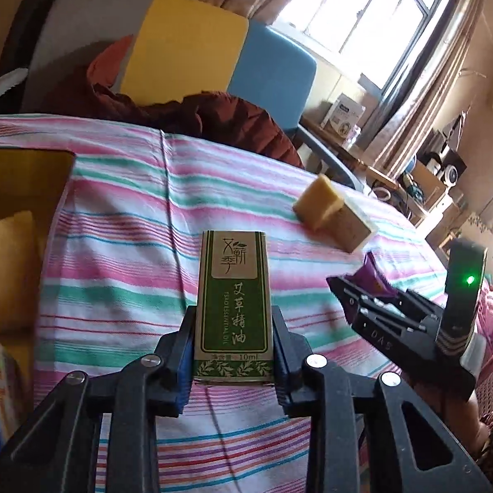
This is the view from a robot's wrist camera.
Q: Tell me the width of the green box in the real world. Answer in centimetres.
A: 2.9cm
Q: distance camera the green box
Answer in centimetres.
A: 9.5cm
